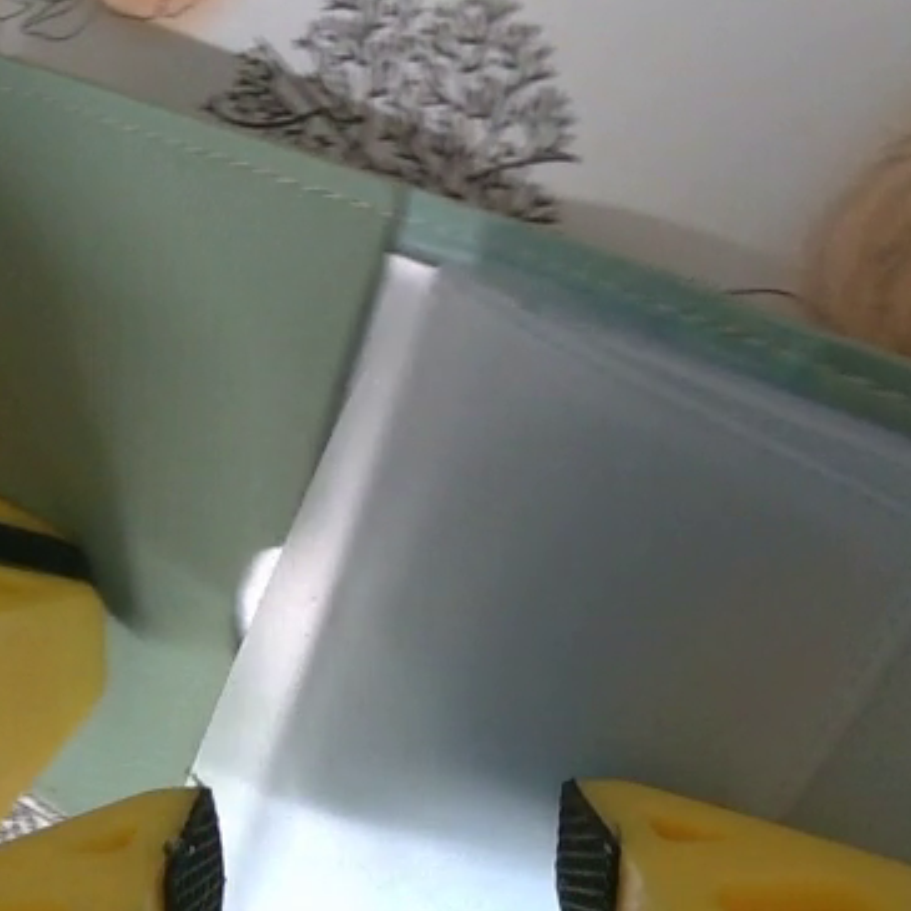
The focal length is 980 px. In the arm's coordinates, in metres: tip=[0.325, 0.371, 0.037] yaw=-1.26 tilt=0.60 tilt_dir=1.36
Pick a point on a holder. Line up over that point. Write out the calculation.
Holder: at (173, 360)
Spot straight below the gripper: (464, 759)
Gap right in the picture ≈ -0.038 m
Gap up in the picture ≈ 0.043 m
Picture right, in the arm's axes = (cos(yaw), sin(yaw)) = (cos(-1.26), sin(-1.26)) = (0.306, -0.952)
Picture up, in the arm's axes = (-sin(yaw), cos(yaw)) = (0.952, 0.306)
Move = gap right × picture right + gap up × picture up = -0.038 × (0.306, -0.952) + 0.043 × (0.952, 0.306) = (0.029, 0.049) m
Target = tip + move = (0.325, 0.371) + (0.029, 0.049) = (0.354, 0.420) m
Length of the move = √(0.029² + 0.049²) = 0.057 m
Lined up before the move (within 0.02 m)? 0.057 ≥ 0.02, so no
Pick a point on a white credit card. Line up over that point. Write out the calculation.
White credit card: at (572, 605)
Spot straight below the gripper: (464, 759)
Gap right in the picture ≈ 0.012 m
Gap up in the picture ≈ 0.019 m
Picture right, in the arm's axes = (cos(yaw), sin(yaw)) = (cos(-1.26), sin(-1.26)) = (0.306, -0.952)
Picture up, in the arm's axes = (-sin(yaw), cos(yaw)) = (0.952, 0.306)
Move = gap right × picture right + gap up × picture up = 0.012 × (0.306, -0.952) + 0.019 × (0.952, 0.306) = (0.022, -0.006) m
Target = tip + move = (0.325, 0.371) + (0.022, -0.006) = (0.347, 0.365) m
Length of the move = √(0.022² + (-0.006)²) = 0.023 m
Lined up before the move (within 0.02 m)? 0.023 ≥ 0.02, so no
